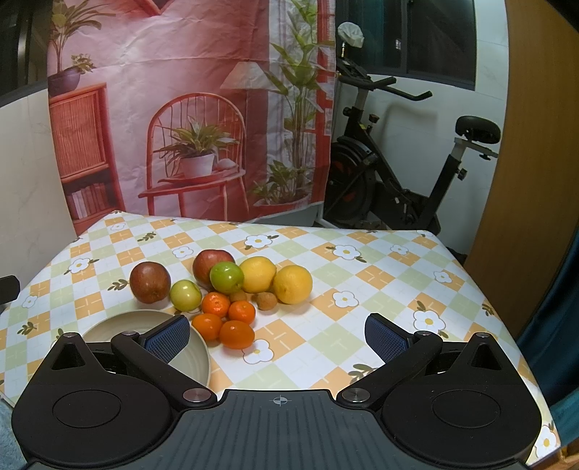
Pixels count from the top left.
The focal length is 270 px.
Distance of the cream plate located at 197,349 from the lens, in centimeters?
23.8 centimeters
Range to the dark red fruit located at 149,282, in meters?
0.283 meters
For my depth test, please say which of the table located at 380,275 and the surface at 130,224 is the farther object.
the surface at 130,224
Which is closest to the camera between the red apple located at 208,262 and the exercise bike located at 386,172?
the red apple
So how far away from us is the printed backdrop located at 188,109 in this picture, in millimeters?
677 millimeters
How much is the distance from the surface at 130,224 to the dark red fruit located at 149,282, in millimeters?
272 millimeters
